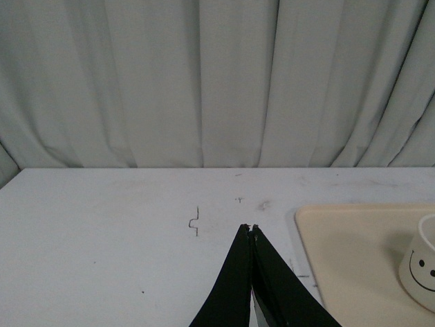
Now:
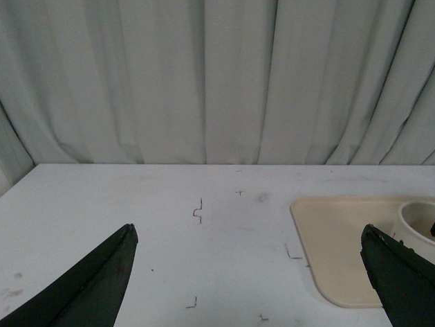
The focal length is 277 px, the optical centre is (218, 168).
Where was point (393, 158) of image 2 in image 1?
[403, 159]
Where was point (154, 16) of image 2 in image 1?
[143, 7]
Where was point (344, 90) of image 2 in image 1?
[353, 88]
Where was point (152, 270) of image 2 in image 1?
[143, 292]
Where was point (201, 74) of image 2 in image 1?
[196, 71]
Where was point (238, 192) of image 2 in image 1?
[238, 199]
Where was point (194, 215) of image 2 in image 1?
[190, 226]
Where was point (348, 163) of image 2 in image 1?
[355, 165]
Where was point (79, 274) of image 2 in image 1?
on the gripper
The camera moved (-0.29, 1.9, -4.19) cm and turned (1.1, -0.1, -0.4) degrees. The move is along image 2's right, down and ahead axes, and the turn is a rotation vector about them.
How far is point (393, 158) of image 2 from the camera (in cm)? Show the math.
Same point in image 1: (403, 159)
Lens distortion: small
With the camera's turn undone = (403, 159) rotated by (-1.1, 0.1, 0.4) degrees = (404, 166)
Shift in x = 404 - 393 = 11 px
Pixels from centre = 404 - 218 = 186 px
Depth = (focal length * move right - pixels from centre * move ahead) / shift = (277 * (-0.29) - 186 * (-4.19)) / 11 = (-80.33 - (-779.34)) / 11 = 699.01 / 11 = 63.5 cm
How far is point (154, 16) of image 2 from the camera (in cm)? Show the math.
Same point in image 1: (143, 7)
Lens distortion: small
With the camera's turn undone = (143, 7) rotated by (-1.1, 0.1, 0.4) degrees = (145, 14)
Shift in x = 145 - 154 = -9 px, too small to triangulate
Estimated depth ~ 43.6 cm
